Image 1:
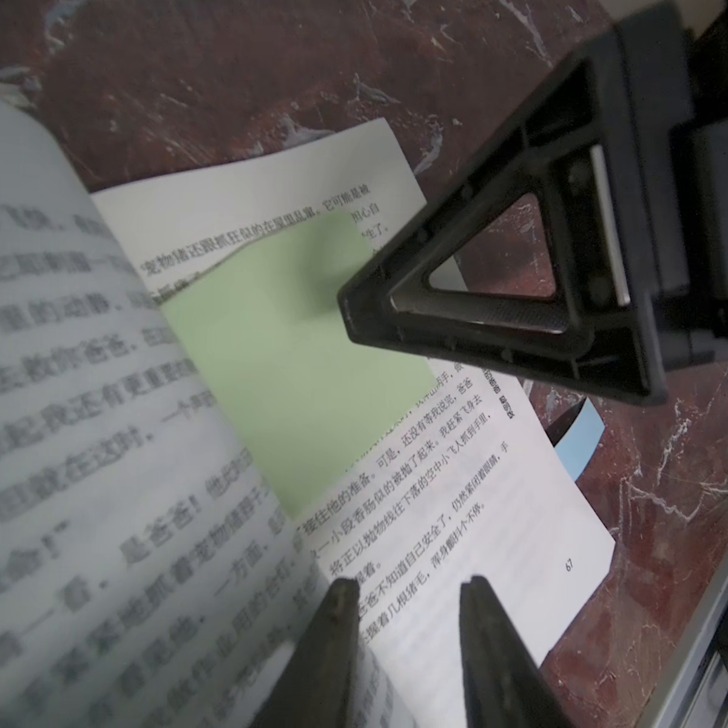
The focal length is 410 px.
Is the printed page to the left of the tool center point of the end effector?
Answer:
yes
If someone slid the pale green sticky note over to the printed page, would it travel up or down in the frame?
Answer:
down
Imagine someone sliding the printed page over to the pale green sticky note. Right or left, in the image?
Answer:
right
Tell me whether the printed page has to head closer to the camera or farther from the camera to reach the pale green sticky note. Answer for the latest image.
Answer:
farther
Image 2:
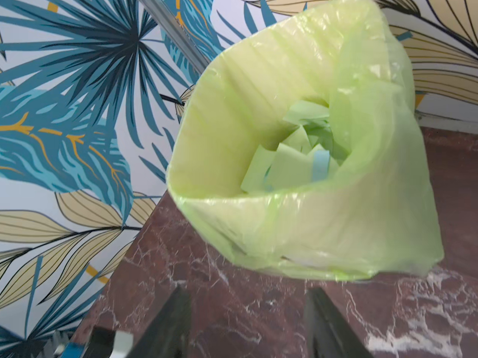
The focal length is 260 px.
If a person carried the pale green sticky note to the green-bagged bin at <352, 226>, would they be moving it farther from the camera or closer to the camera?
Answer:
closer
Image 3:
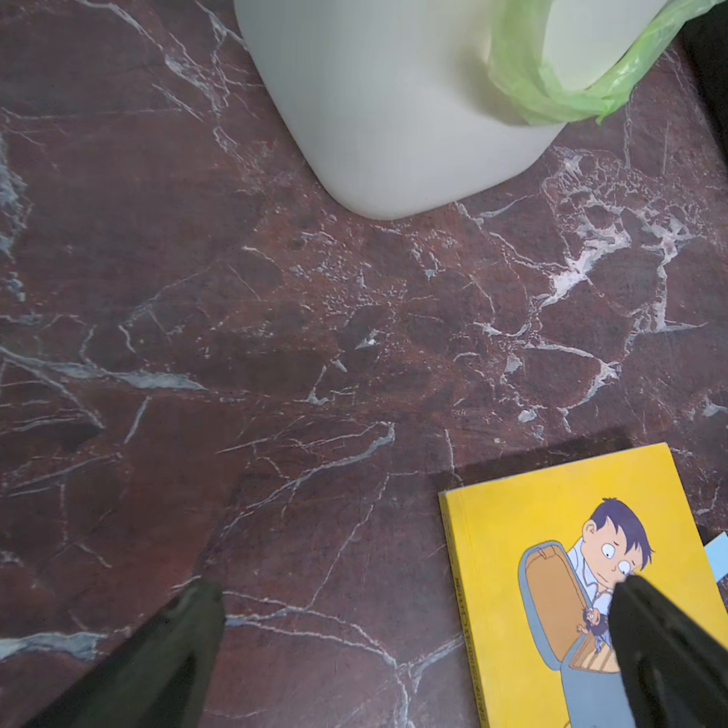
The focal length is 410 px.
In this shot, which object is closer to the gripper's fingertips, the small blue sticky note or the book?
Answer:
the book
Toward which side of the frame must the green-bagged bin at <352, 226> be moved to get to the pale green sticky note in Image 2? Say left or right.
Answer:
left
